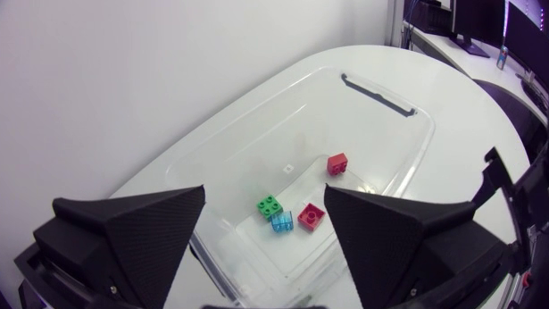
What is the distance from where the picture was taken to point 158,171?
42.4cm

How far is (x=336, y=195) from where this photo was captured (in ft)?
0.313

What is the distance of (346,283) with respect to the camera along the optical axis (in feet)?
0.805

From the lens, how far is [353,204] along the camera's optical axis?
78 millimetres

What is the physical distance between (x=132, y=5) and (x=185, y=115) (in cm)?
30.0

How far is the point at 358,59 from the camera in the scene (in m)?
0.620

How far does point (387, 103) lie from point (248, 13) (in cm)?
41.4

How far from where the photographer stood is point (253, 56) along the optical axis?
1.712ft

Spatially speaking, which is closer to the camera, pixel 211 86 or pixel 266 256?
pixel 266 256

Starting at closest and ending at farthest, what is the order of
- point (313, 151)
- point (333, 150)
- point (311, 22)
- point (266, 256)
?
point (266, 256) → point (313, 151) → point (333, 150) → point (311, 22)

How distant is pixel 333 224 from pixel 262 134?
177 mm

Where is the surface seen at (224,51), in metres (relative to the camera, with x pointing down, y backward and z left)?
(-0.258, -0.450, 0.124)

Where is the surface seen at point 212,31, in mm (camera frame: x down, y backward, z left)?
(-286, -394, 145)

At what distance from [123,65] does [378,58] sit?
783 mm

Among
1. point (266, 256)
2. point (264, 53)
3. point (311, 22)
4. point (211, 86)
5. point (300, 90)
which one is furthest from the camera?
point (311, 22)

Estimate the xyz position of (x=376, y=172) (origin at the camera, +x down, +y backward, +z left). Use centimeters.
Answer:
(3.8, -35.3, -19.5)

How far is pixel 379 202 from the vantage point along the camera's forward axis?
0.065m

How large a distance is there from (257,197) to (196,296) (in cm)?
20.3

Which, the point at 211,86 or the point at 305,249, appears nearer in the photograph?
the point at 305,249

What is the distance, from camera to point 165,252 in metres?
0.065

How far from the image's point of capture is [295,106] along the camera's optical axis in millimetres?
273

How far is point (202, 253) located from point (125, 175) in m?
0.420

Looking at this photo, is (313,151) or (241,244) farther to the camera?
(313,151)
